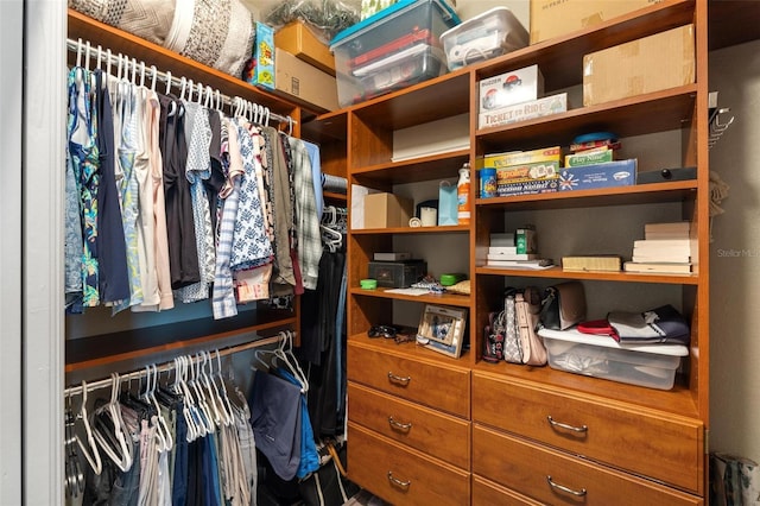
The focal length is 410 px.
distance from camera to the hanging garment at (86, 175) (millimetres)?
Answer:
about 1189 millimetres
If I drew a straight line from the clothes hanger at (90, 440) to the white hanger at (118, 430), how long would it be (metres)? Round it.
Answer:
about 0.07 metres
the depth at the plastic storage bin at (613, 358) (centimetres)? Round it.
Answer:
about 134 centimetres
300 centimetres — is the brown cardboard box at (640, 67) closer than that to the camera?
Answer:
yes
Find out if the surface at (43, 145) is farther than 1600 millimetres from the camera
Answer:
no
